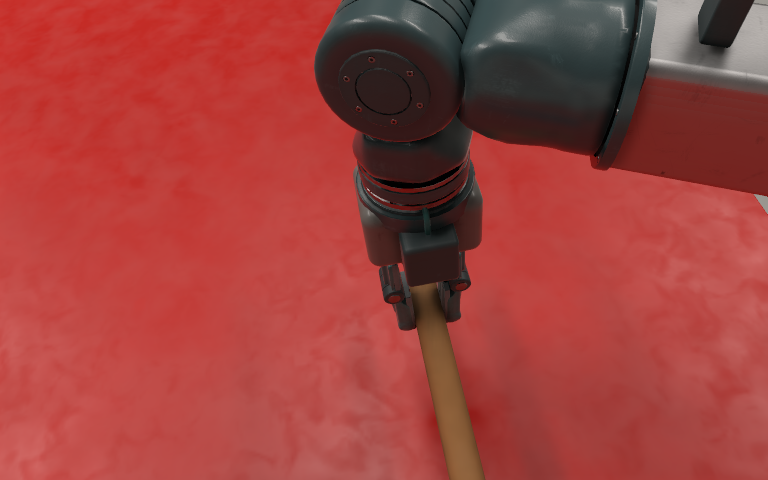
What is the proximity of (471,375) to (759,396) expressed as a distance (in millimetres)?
225

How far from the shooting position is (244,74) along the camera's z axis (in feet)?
2.751

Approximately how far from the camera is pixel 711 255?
59.7cm

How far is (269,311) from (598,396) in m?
0.298

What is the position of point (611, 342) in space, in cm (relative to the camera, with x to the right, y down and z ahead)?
(19.4, 8.7, 55.2)

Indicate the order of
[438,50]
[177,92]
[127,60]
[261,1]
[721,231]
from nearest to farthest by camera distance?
[438,50] < [721,231] < [177,92] < [127,60] < [261,1]

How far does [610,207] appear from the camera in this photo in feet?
2.112

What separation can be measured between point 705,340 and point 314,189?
403mm

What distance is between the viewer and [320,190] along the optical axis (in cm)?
69.7

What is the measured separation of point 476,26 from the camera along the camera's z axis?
0.280 m

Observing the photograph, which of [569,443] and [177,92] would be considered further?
[177,92]

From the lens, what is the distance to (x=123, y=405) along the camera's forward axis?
560 mm

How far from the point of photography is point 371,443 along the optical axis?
1.699ft

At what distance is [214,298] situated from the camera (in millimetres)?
621

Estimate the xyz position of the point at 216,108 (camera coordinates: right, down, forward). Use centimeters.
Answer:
(-20.7, -16.2, 80.1)

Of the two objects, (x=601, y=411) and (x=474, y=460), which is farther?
(x=601, y=411)

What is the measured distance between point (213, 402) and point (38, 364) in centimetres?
17.8

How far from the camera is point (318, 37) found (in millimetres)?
874

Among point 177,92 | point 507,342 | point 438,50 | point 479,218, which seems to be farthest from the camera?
point 177,92

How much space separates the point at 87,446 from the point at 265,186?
309 millimetres

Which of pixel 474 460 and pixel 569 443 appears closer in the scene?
pixel 474 460

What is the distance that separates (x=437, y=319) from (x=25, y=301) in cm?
42.9

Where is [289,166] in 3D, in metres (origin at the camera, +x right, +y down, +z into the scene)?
(-0.106, -0.082, 0.724)
